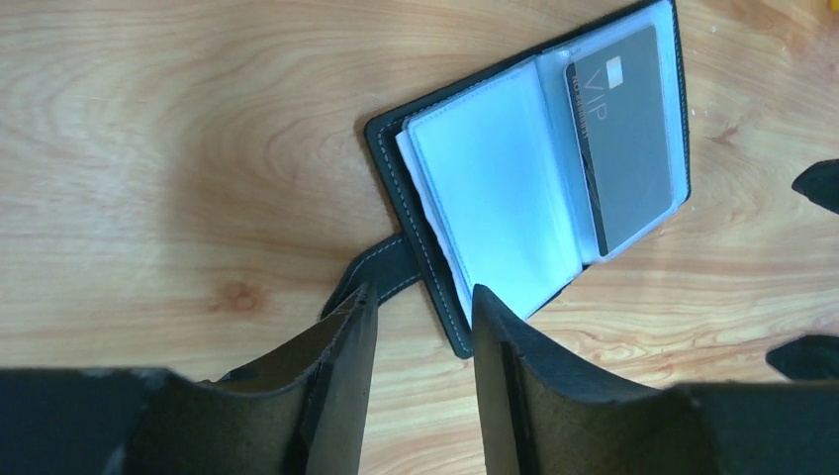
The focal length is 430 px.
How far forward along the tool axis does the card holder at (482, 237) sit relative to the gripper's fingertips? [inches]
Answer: Approximately 0.9 in.
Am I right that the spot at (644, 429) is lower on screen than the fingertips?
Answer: Yes.
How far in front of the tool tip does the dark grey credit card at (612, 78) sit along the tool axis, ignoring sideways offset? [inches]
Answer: The dark grey credit card at (612, 78): 3.1 in.
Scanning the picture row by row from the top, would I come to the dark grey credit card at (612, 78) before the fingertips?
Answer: Yes.
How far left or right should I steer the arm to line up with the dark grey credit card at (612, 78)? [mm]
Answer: Maybe 76 mm to the right.
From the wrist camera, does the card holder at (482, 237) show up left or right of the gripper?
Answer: I'd say right.
